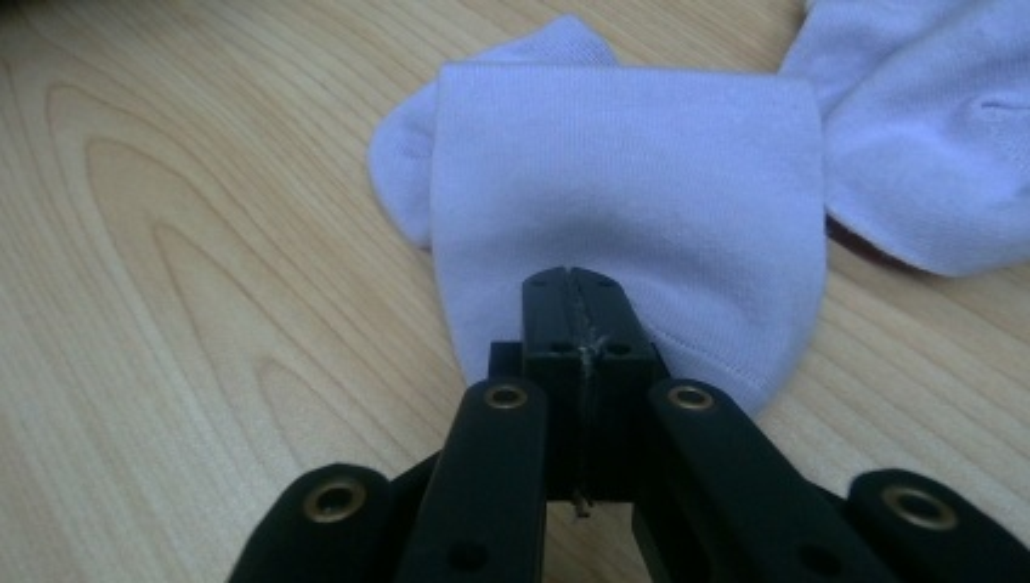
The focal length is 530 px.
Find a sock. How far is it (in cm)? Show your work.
Pixel: (627, 173)
Edges: (434, 225), (824, 247)
Apparent size = √((824 - 434)² + (247 - 225)²) = 391 px
Actual size ≈ 7.0 cm
Depth = focal length × actual size / apparent size = 530 × 7.0 / 391 = 9.5 cm
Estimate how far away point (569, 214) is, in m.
0.097
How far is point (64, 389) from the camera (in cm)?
11.4
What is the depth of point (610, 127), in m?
0.099
